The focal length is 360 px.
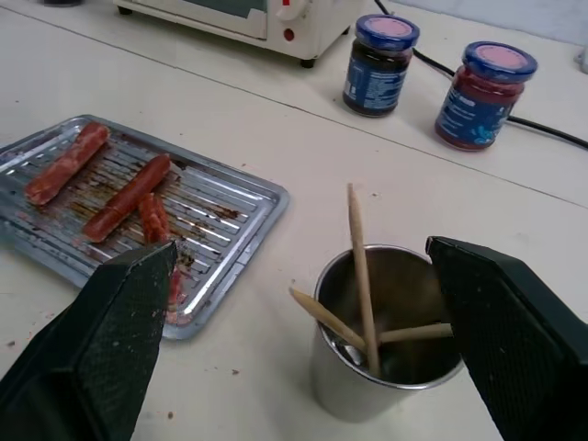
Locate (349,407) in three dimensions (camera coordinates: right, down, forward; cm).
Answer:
(2.9, 8.9, 17.0)

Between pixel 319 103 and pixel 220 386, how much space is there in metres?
0.300

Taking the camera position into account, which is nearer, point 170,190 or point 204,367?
point 204,367

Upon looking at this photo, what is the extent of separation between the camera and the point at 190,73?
421 mm

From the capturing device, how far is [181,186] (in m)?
0.290

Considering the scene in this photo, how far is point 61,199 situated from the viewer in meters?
0.267

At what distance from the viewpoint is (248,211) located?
10.85 inches

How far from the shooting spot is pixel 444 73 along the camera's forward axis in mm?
449

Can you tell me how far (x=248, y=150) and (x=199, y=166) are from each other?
0.050 m

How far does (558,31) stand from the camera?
540 millimetres

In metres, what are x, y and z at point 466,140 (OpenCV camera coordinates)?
(0.171, -0.075, 0.347)

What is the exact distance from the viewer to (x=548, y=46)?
534mm

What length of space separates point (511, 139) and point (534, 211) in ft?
0.344

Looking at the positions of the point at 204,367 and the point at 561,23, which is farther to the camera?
the point at 561,23

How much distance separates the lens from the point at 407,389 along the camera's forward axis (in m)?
0.131

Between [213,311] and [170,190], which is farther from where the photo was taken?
[170,190]

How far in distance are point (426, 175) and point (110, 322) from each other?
0.312 metres

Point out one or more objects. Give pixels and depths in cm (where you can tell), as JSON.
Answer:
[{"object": "sausage", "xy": [126, 197], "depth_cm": 26.0}, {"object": "wooden skewer", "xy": [360, 273], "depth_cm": 15.9}, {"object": "cup", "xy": [386, 343]}]
